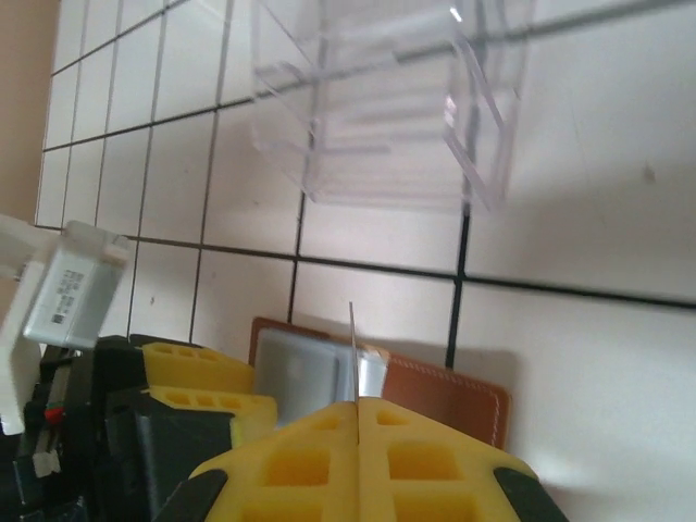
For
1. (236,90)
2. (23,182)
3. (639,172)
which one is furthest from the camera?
(23,182)

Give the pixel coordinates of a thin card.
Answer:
(355, 365)

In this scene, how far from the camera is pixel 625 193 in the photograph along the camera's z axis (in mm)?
145

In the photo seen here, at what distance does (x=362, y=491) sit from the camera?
58mm

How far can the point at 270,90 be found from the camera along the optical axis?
268 millimetres

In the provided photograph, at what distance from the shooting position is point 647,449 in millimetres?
136

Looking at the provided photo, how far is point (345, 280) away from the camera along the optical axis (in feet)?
0.724

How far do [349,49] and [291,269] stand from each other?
0.124 meters

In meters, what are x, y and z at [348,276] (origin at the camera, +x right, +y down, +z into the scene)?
(0.000, 0.006, 0.220)

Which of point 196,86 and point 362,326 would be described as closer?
point 362,326

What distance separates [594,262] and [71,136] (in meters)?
0.563

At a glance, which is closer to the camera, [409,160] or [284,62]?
[409,160]

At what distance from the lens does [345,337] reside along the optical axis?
0.713ft

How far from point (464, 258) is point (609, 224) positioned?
0.177 feet

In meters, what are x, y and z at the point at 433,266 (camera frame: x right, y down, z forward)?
(0.038, 0.001, 0.189)

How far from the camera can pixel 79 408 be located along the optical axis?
0.158 meters

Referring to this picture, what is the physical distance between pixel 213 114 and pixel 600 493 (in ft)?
1.015

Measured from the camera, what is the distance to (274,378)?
234 millimetres
